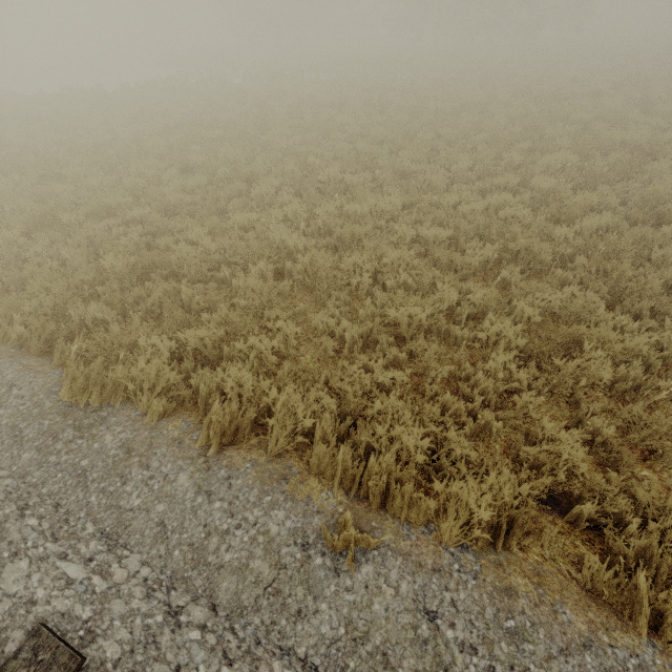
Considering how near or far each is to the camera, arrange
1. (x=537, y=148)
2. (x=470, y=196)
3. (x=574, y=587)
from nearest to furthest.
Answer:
(x=574, y=587) → (x=470, y=196) → (x=537, y=148)

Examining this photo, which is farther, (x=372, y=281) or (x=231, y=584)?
(x=372, y=281)

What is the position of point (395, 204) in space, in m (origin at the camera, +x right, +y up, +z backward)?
(1.41, 3.13, -7.99)

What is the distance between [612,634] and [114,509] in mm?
3947

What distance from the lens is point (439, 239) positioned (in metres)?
6.40

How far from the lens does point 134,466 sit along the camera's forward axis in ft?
10.6

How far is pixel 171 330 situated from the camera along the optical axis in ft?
16.0

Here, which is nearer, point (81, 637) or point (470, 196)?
point (81, 637)

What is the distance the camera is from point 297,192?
8.90 metres

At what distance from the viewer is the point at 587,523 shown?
3023mm

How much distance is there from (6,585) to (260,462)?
1969 mm

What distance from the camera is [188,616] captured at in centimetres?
234

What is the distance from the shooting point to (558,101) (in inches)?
615

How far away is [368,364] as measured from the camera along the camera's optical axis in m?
4.46

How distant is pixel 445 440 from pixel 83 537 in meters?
3.48

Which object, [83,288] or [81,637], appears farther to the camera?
[83,288]

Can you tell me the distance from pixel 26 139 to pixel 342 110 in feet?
40.9

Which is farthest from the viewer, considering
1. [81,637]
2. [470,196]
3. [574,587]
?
[470,196]

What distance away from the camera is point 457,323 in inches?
205

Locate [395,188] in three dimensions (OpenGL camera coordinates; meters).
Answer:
(1.52, 3.77, -8.59)

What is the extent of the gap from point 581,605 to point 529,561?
0.40 m

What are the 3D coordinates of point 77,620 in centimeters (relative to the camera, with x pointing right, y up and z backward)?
(-176, -194, -229)

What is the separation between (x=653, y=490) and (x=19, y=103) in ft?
98.7
